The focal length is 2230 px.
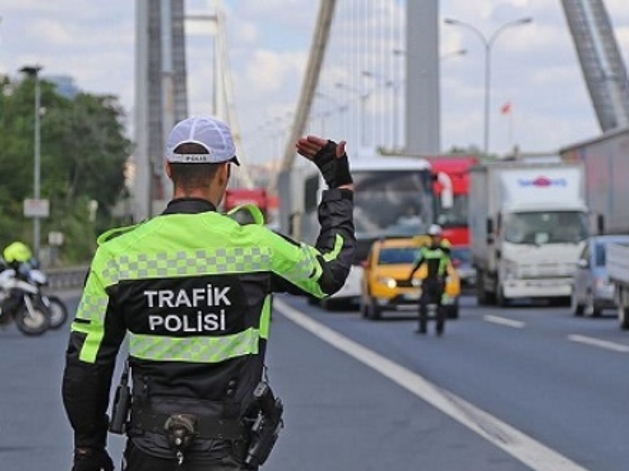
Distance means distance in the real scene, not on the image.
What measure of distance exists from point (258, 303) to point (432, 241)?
86.9ft

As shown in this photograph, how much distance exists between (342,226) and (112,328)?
77cm

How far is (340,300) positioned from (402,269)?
7.58 meters

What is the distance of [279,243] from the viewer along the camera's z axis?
618cm

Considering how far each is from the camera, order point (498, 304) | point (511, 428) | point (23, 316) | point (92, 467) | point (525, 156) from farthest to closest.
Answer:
point (525, 156) > point (498, 304) > point (23, 316) > point (511, 428) > point (92, 467)

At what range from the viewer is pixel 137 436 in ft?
19.7

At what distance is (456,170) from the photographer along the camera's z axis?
60.8m

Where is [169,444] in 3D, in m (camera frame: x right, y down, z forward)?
(-0.38, 0.55, 5.91)

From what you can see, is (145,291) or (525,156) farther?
(525,156)

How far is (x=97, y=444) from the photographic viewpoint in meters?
6.09

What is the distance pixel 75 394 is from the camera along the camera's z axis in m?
6.09

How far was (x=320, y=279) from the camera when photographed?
20.6ft

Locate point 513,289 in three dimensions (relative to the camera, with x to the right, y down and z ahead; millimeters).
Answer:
(4232, 1138, 47319)

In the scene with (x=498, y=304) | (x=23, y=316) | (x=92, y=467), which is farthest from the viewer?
(x=498, y=304)

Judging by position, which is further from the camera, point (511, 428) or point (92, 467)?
point (511, 428)

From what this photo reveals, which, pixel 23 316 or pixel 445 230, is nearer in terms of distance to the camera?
pixel 23 316

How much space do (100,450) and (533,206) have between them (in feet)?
138

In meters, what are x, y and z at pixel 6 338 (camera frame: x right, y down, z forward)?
(-4.53, 1.52, 32.96)

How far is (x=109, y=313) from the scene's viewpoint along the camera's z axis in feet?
20.0

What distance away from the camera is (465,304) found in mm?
52743

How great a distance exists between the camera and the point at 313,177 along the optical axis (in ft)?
176

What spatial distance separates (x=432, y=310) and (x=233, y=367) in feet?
119

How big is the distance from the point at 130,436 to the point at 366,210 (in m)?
43.7
